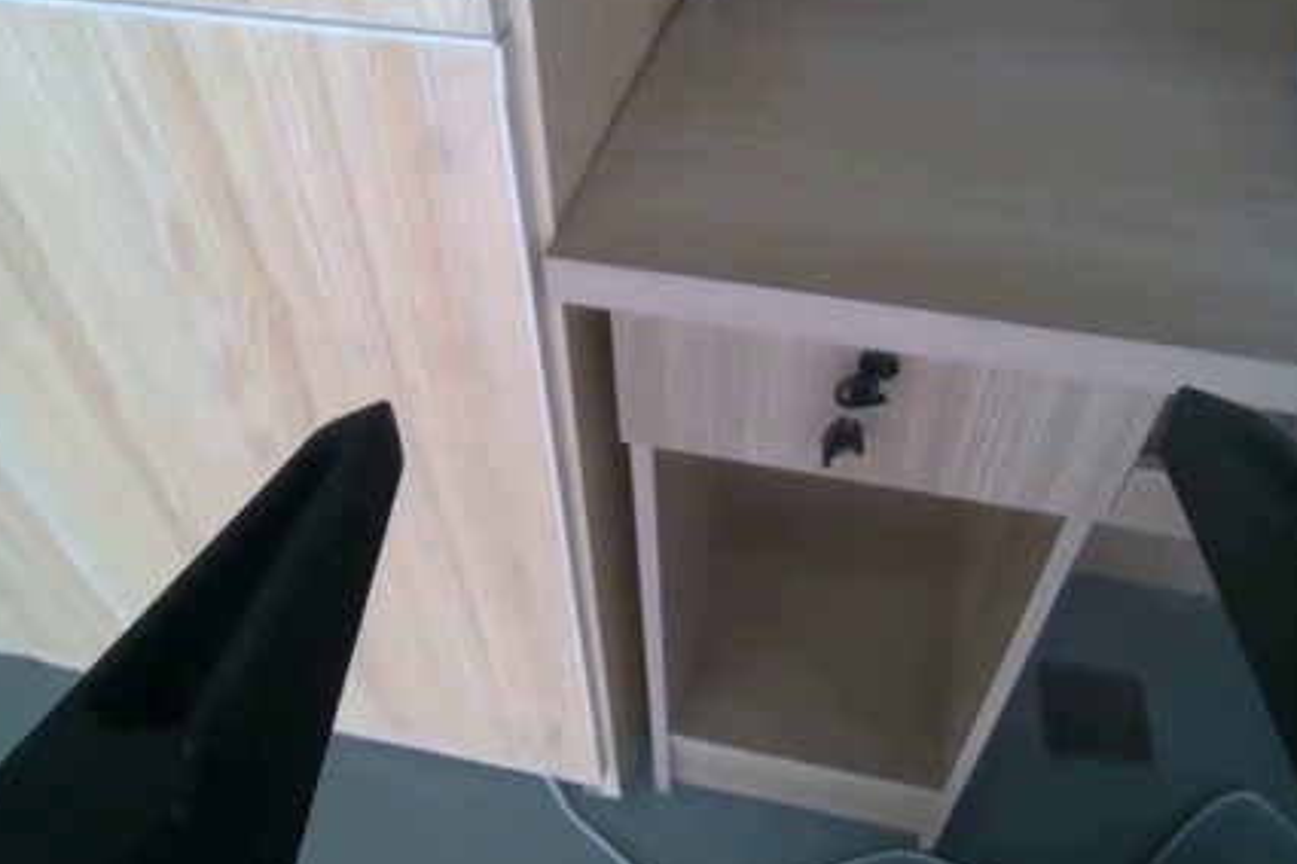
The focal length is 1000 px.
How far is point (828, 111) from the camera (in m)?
0.600
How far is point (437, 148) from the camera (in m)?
0.475
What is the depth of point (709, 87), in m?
0.617
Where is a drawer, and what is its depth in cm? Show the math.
Pixel: (1005, 438)
Edges: (618, 374), (1133, 457)
Apparent size = √((1133 - 618)² + (457 - 374)²) = 522 px
Actual size ≈ 29.0 cm
Distance from the camera = focal length · actual size / apparent size = 1000 · 29.0 / 522 = 55.6 cm
